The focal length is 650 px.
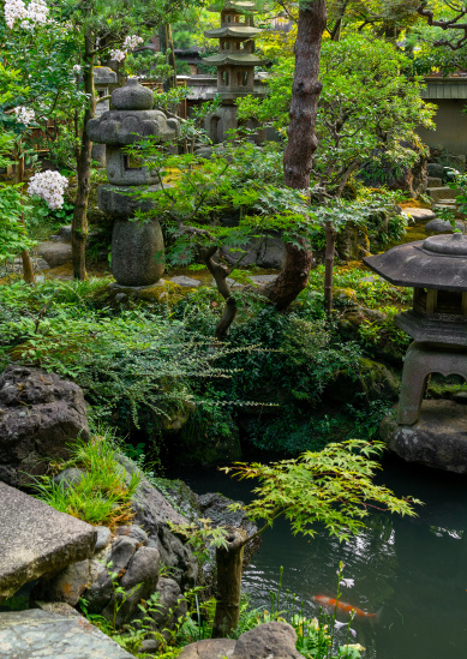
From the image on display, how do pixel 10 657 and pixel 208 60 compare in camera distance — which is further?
pixel 208 60

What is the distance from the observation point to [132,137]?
7334 mm

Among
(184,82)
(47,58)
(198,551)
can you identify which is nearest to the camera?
(198,551)

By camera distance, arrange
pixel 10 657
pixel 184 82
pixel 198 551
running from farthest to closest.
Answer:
1. pixel 184 82
2. pixel 198 551
3. pixel 10 657

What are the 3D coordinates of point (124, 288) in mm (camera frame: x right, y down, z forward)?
(-1337, -504, 8006)

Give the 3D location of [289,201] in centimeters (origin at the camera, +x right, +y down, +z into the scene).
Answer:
(54, -123, 615)

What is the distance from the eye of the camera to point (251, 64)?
14.7 m

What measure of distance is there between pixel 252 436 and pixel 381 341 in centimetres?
193

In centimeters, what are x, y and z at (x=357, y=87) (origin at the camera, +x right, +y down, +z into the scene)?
(162, -318, 836)

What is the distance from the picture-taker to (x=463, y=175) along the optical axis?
9.10 meters

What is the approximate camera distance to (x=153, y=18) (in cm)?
884

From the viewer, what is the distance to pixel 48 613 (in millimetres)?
3064

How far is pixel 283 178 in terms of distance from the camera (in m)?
7.61

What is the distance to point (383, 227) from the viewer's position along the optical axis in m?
11.4

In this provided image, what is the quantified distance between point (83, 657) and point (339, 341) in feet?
18.5

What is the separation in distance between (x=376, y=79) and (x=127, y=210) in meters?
4.21

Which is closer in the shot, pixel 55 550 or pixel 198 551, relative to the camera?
pixel 55 550

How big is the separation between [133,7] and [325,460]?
17.3ft

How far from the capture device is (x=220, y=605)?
3568 millimetres

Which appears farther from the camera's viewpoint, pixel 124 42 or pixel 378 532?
pixel 124 42

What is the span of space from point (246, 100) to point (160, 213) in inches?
160

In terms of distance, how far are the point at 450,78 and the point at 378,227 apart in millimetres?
8883

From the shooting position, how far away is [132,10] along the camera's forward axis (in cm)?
698
